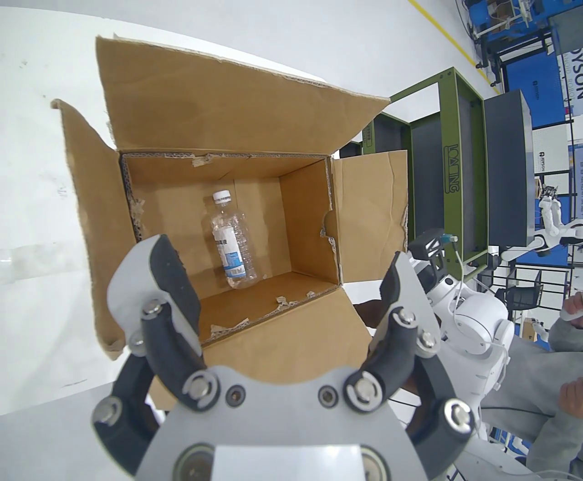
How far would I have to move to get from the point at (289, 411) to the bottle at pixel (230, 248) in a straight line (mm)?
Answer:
Looks like 343 mm.
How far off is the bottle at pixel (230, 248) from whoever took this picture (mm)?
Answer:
380 mm.
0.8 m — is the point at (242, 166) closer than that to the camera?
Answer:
yes
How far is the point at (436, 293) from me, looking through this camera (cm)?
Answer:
41.4 cm from the camera.
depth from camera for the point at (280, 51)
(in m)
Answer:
1.175 m, roughly.
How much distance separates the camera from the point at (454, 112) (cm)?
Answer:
The camera is 66.5 cm from the point at (454, 112).
